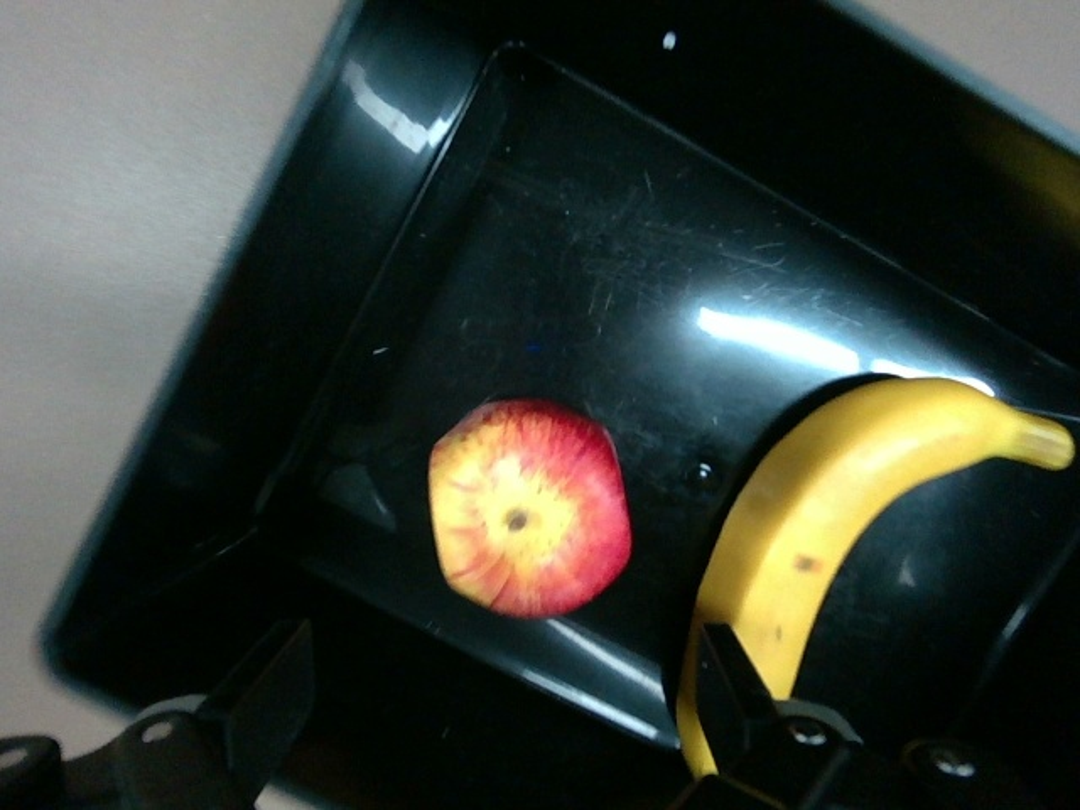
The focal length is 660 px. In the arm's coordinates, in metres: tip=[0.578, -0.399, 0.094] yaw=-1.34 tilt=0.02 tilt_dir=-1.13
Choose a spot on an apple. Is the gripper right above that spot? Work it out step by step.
Apple: pixel (529, 529)
Where the gripper would land: (509, 604)
Gap right in the picture: about 0.007 m
Gap up in the picture: about 0.024 m
Picture right, in the arm's axes = (cos(yaw), sin(yaw)) = (cos(-1.34), sin(-1.34)) = (0.229, -0.973)
Picture up, in the arm's axes = (-sin(yaw), cos(yaw)) = (0.973, 0.229)
Move = gap right * picture right + gap up * picture up = 0.007 * (0.229, -0.973) + 0.024 * (0.973, 0.229) = (0.025, -0.001) m
Goal = tip + move = (0.578, -0.399) + (0.025, -0.001) = (0.603, -0.400) m
Distance to move = sqrt(0.025^2 + (-0.001)^2) = 0.025 m
Lined up (within 0.02 m)? 0.025 >= 0.02, so no
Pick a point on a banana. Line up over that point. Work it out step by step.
Banana: pixel (827, 507)
Where the gripper would land: (509, 604)
Gap right in the picture: about 0.110 m
Gap up in the picture: about 0.022 m
Picture right, in the arm's axes = (cos(yaw), sin(yaw)) = (cos(-1.34), sin(-1.34)) = (0.229, -0.973)
Picture up, in the arm's axes = (-sin(yaw), cos(yaw)) = (0.973, 0.229)
Move = gap right * picture right + gap up * picture up = 0.110 * (0.229, -0.973) + 0.022 * (0.973, 0.229) = (0.047, -0.102) m
Goal = tip + move = (0.578, -0.399) + (0.047, -0.102) = (0.625, -0.501) m
Distance to move = sqrt(0.047^2 + (-0.102)^2) = 0.112 m
Lined up before the move (within 0.02 m)? 0.112 >= 0.02, so no
